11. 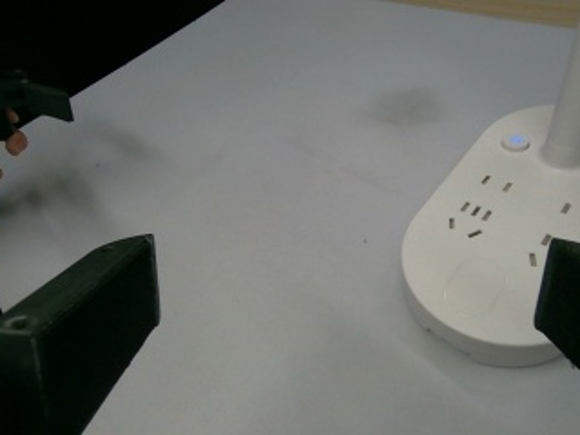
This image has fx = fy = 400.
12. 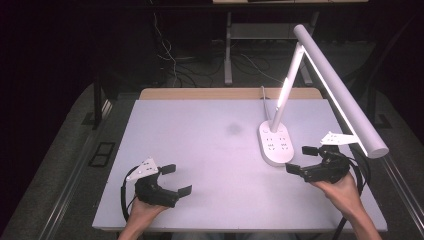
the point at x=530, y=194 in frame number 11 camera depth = 21.2 cm
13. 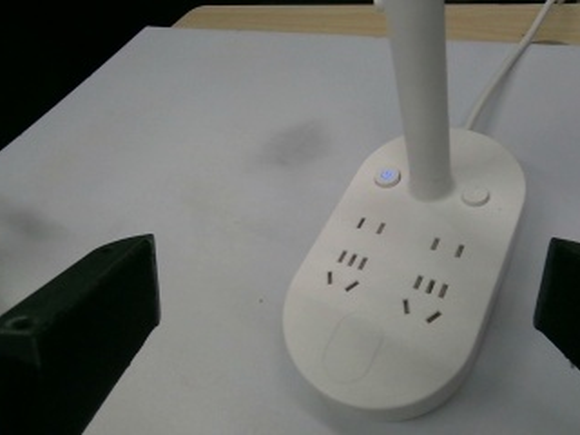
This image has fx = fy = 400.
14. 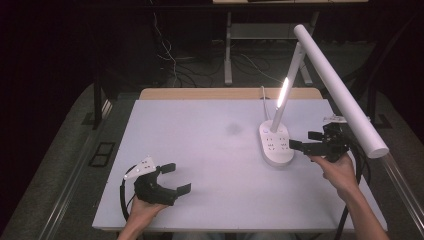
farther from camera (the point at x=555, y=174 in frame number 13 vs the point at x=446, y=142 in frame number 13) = the point at x=555, y=174 in frame number 13
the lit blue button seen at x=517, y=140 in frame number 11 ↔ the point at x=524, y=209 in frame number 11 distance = 5.3 cm
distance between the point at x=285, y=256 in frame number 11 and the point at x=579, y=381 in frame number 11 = 17.4 cm
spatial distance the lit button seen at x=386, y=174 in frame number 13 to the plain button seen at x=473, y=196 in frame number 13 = 5.2 cm
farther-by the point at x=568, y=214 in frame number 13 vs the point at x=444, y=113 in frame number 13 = 4.0 cm
